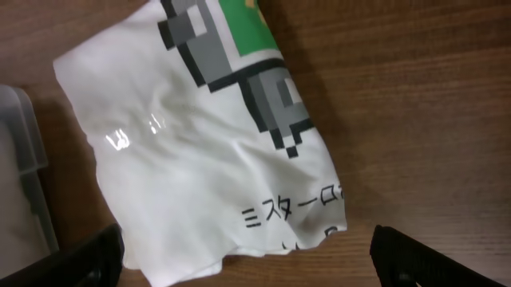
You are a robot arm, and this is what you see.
Quick one: depth of the white shirt at (200,151)?
(A) 0.15 m
(B) 0.07 m
(A) 0.15 m
Which direction, left or right, aligns the end effector with the white shirt at (200,151)?
(A) left
(B) right
(A) left
